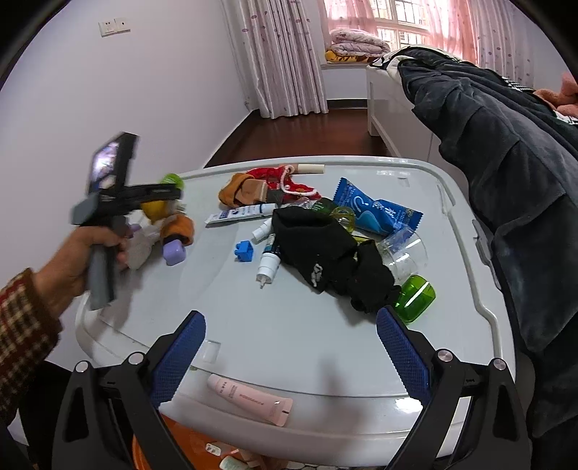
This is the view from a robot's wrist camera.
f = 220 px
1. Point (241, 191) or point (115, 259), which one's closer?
point (115, 259)
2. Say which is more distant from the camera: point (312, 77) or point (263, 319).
point (312, 77)
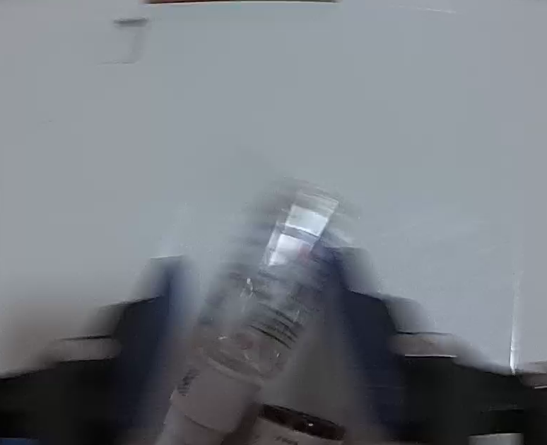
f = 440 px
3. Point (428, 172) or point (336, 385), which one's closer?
point (336, 385)
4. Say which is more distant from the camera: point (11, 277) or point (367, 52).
point (367, 52)
